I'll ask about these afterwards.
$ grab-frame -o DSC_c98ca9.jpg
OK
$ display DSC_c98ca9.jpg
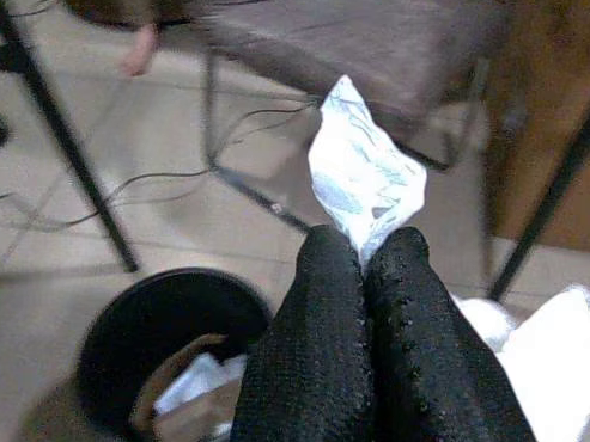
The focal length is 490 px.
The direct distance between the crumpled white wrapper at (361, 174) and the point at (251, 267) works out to 85.3 centimetres.
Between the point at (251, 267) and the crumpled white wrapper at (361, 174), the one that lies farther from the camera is the point at (251, 267).
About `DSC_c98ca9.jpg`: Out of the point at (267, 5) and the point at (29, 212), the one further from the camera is the point at (29, 212).
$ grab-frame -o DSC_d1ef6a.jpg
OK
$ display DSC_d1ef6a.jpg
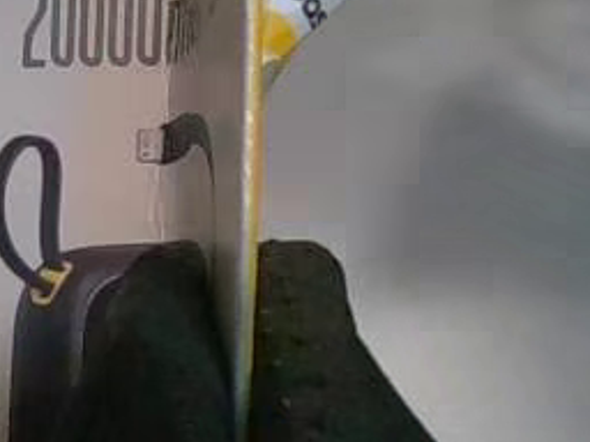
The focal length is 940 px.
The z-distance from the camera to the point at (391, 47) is 34.5 centimetres.
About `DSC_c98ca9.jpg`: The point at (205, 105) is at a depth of 95.4 centimetres.
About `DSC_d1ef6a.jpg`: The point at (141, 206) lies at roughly 11.8 centimetres from the camera.
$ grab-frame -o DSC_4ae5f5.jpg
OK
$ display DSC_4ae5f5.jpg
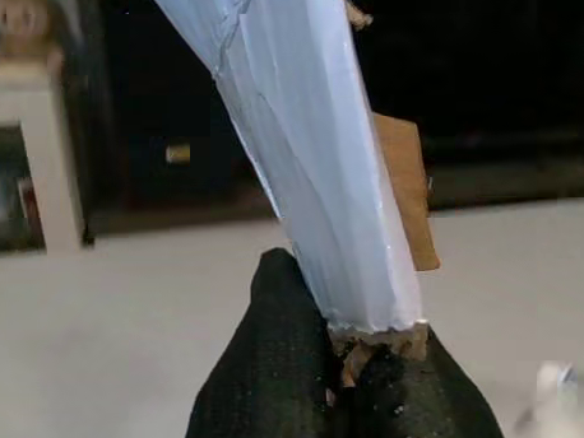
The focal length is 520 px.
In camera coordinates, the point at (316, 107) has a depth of 6.6 centimetres.
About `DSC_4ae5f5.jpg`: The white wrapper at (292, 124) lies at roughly 7.0 centimetres from the camera.
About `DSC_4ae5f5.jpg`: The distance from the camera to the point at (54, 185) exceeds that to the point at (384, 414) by 88.7 centimetres.
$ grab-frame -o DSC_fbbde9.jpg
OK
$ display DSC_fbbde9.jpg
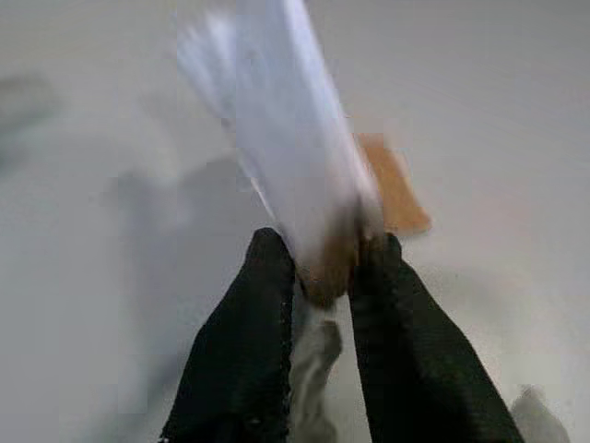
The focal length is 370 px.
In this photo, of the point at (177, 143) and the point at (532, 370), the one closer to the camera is the point at (532, 370).
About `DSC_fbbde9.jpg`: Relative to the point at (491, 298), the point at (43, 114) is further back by 5.1 centimetres.
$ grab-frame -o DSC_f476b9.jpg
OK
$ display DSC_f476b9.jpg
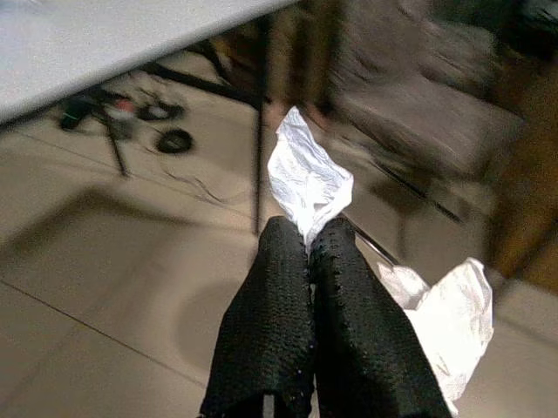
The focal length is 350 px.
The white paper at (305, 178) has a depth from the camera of 10.6 centimetres.
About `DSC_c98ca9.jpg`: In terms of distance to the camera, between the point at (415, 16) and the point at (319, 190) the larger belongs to the point at (415, 16).
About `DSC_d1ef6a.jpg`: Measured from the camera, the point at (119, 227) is 11.7 centimetres away.
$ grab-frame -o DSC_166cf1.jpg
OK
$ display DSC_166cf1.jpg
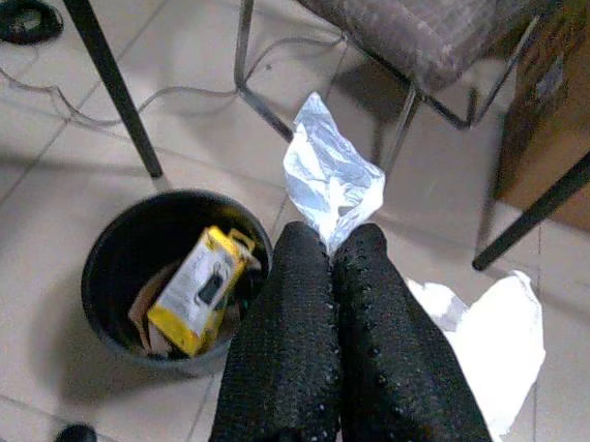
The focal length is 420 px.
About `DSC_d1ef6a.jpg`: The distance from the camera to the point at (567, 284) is 26.2 centimetres.
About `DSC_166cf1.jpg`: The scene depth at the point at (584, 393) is 71.9 centimetres.
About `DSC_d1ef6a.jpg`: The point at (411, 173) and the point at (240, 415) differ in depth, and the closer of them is the point at (240, 415).
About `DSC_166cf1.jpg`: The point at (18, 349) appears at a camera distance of 72.5 centimetres.
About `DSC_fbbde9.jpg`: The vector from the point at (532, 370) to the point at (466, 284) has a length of 3.1 centimetres.
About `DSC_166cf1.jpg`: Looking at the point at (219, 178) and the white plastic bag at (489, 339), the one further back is the point at (219, 178).
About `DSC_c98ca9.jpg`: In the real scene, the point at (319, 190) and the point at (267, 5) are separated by 80.0 centimetres, point to point.
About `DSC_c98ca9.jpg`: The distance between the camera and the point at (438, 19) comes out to 77.6 centimetres.
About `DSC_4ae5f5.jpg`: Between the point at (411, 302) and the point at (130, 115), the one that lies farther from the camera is the point at (130, 115).
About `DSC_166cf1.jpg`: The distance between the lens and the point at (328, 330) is 6.1 centimetres.
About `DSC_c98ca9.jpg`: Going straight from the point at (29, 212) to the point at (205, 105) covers 44.0 centimetres.
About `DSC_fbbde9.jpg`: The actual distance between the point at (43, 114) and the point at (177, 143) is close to 7.0 centimetres.
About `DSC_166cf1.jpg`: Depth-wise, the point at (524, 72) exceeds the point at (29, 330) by 22.8 centimetres.
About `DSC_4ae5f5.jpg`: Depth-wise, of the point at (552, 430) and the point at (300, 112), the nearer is the point at (300, 112).
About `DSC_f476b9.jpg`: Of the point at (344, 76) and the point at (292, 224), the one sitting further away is the point at (344, 76).
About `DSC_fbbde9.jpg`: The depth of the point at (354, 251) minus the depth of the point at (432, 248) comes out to -5.1 centimetres.
